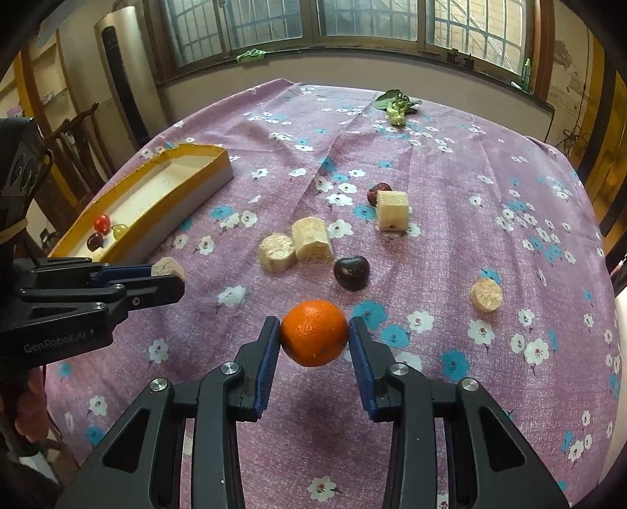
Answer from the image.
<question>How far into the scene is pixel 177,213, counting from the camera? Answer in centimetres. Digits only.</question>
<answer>24.2</answer>
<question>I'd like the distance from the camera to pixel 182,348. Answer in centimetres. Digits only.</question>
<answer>16.3</answer>
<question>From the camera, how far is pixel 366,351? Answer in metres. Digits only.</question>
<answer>0.087</answer>
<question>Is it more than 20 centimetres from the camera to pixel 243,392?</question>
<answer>No.</answer>
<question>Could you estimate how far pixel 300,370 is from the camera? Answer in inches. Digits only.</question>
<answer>5.9</answer>
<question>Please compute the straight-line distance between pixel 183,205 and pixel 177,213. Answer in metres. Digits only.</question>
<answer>0.012</answer>
